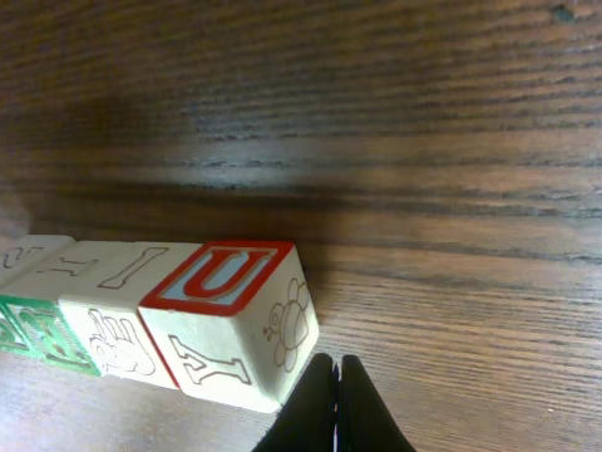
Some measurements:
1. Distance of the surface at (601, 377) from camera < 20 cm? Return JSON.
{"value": true}
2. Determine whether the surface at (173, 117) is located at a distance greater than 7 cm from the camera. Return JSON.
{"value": true}
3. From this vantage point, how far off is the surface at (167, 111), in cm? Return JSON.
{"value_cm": 10.5}
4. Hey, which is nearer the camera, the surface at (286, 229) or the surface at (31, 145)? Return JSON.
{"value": "surface at (286, 229)"}
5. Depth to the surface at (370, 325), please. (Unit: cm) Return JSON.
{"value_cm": 11.2}
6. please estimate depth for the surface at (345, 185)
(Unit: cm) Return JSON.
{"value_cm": 9.3}
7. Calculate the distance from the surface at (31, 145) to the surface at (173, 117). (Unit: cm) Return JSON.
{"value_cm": 6.2}
